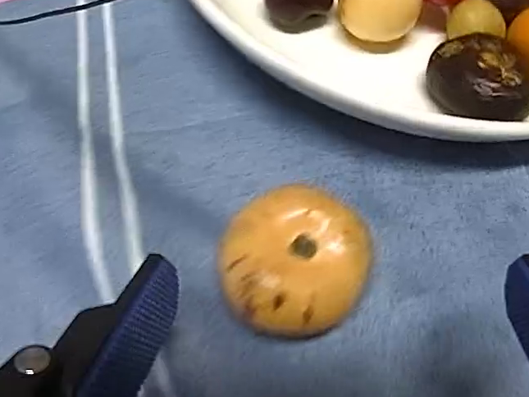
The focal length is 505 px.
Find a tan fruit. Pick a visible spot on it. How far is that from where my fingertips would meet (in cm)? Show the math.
Where the fingertips would meet: pixel (337, 256), depth ≈ 13.1 cm
Tan fruit: pixel (295, 261), depth ≈ 13.1 cm
Forward = object depth − fingertip depth = 13.1 − 13.1 = 0.0 cm
Right of the fingertips ≈ -1.1 cm
Down from the fingertips ≈ 0.1 cm
Distance = √(forward² + right² + down²) = √(0.0² + (-1.1)² + 0.1²) = 1.1 cm
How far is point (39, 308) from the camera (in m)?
0.130
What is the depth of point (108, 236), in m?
0.143
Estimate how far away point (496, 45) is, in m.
0.198
